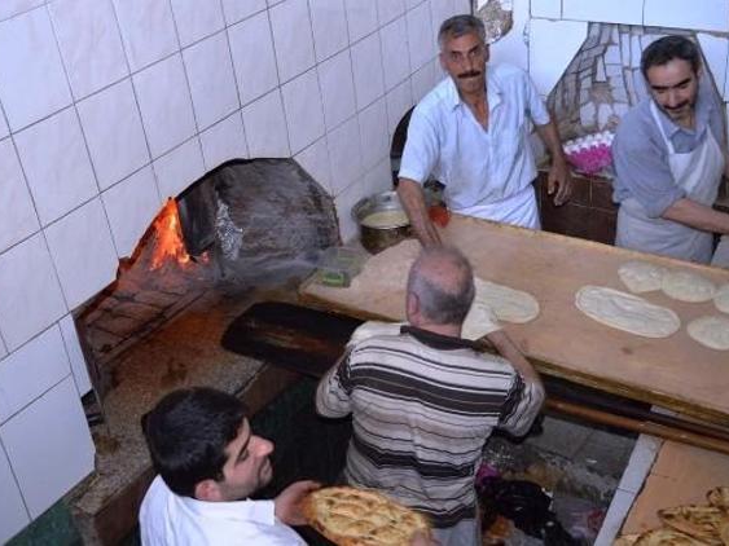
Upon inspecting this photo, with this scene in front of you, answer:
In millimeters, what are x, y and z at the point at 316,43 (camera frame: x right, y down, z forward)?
(-235, -1125, 4091)

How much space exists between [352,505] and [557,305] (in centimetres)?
149

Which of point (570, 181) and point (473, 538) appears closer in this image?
point (473, 538)

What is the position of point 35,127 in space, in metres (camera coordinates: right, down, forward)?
(-1.14, -0.50, 2.84)

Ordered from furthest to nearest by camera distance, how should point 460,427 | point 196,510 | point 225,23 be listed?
point 225,23, point 460,427, point 196,510

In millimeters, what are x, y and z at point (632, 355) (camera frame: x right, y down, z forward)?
(1109, 341, 3525)

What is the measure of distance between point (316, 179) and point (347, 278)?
57cm

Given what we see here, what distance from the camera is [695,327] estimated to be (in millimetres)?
3635

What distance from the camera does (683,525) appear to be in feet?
9.28

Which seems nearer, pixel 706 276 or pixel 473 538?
pixel 473 538

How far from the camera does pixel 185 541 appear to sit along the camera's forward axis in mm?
2347

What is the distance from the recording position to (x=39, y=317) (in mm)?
3021

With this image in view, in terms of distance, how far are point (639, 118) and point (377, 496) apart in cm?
222

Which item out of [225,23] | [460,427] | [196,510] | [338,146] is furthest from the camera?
[338,146]

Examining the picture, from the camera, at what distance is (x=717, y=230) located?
396 centimetres

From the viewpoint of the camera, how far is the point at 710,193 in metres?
4.29

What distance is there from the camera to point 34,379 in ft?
10.1

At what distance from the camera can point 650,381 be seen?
3384mm

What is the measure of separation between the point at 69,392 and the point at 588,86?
12.5ft

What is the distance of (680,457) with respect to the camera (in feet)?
10.3

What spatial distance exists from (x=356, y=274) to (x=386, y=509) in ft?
5.25

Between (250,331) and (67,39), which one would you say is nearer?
(67,39)

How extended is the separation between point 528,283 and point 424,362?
4.52 ft
